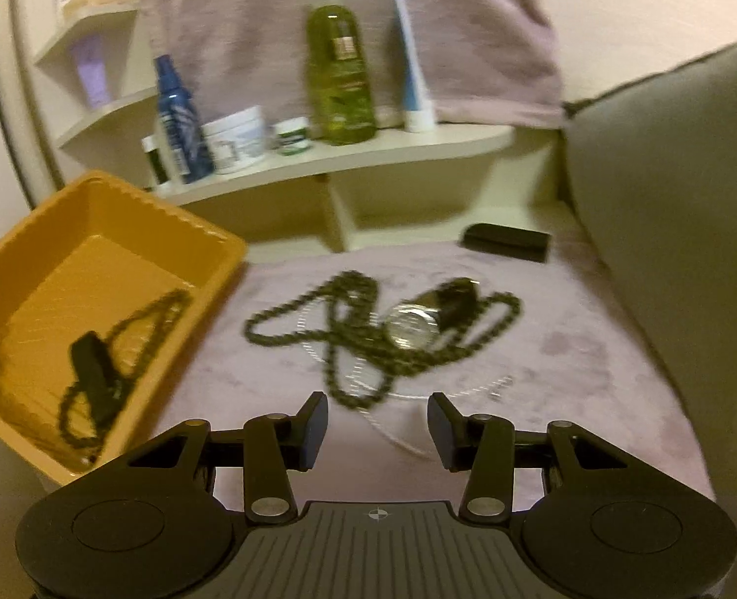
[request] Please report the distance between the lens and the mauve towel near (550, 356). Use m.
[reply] 0.199
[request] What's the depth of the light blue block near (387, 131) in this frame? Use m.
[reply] not found
